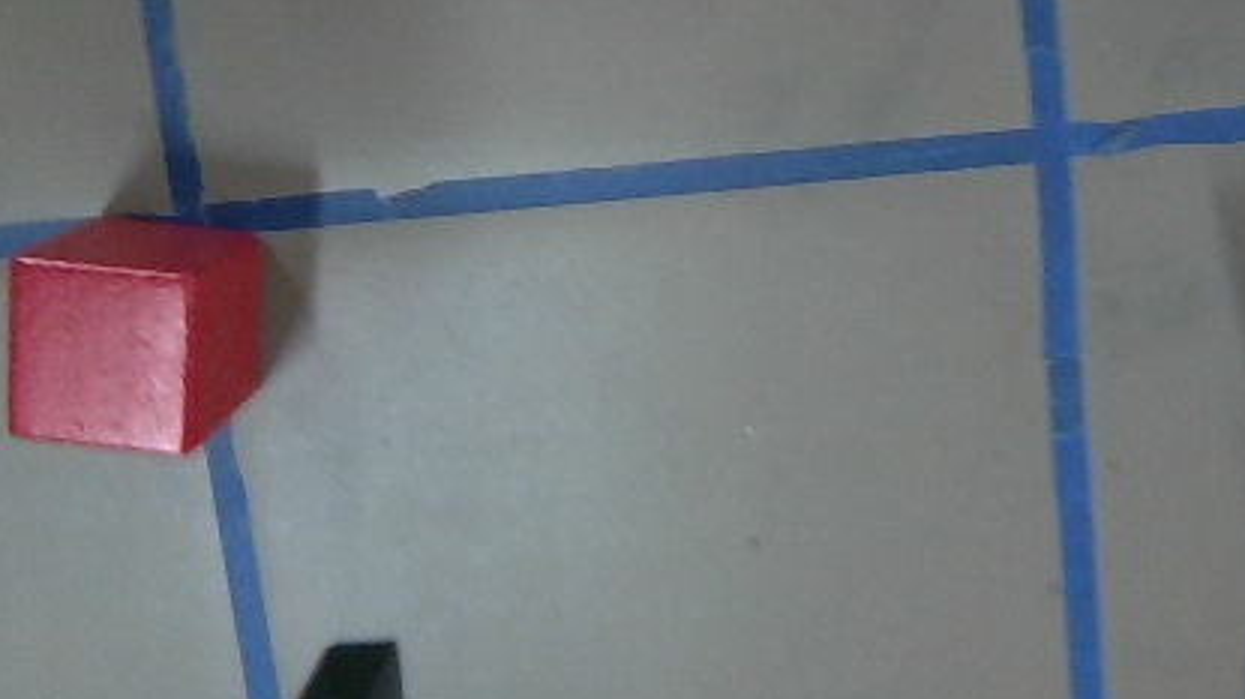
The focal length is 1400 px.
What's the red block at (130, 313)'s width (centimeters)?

6.4 centimeters

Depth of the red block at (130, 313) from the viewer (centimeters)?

35.5 centimeters

